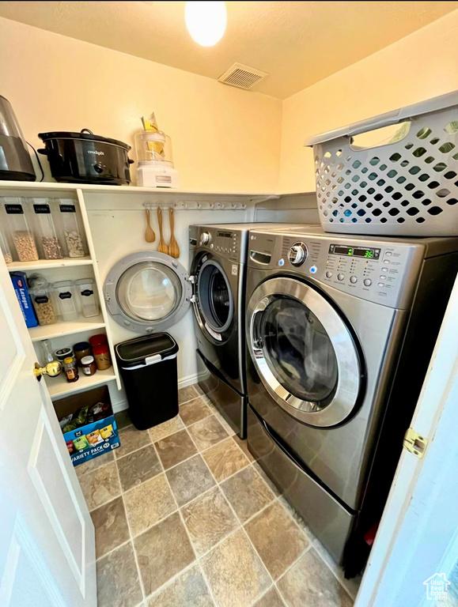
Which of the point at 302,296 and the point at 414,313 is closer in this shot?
the point at 414,313

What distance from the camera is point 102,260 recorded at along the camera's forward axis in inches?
62.4

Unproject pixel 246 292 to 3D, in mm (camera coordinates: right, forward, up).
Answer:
(85, 1252, 52)

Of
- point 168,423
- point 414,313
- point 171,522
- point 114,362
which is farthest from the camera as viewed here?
point 168,423

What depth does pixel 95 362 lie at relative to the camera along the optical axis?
60.9 inches

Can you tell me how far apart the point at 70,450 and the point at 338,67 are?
2.11m

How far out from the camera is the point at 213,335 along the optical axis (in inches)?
65.8

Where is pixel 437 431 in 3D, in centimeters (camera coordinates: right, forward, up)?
(47, 59, -29)

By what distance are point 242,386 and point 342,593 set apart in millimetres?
898

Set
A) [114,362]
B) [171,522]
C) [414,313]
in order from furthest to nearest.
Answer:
[114,362] → [171,522] → [414,313]

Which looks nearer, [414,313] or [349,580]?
[414,313]

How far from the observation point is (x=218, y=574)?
3.51 ft

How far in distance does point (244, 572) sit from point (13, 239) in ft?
6.00

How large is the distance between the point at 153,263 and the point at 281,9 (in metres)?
1.65

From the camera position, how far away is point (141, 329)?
5.98 ft

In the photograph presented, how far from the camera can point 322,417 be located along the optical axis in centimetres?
94

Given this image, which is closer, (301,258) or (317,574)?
(301,258)

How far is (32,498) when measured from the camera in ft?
2.02

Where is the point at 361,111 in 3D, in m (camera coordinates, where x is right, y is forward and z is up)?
(0.70, 1.36, 1.01)

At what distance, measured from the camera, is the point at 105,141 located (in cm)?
115

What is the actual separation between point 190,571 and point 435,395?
4.00 feet

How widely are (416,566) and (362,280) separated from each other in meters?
0.81

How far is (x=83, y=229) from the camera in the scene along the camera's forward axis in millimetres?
1418
